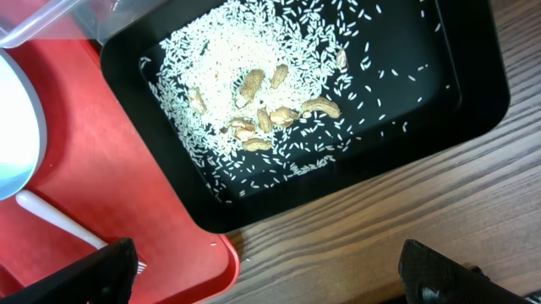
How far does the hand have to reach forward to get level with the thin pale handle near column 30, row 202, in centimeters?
17.0 cm
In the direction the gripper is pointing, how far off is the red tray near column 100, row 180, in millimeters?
175 mm
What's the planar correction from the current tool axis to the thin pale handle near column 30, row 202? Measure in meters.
left 0.258 m, then down 0.101 m
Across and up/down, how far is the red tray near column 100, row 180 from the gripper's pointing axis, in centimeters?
left 17.8 cm, then down 7.6 cm
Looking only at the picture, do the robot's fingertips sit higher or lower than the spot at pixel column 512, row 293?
higher
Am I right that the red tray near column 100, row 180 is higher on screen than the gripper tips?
yes
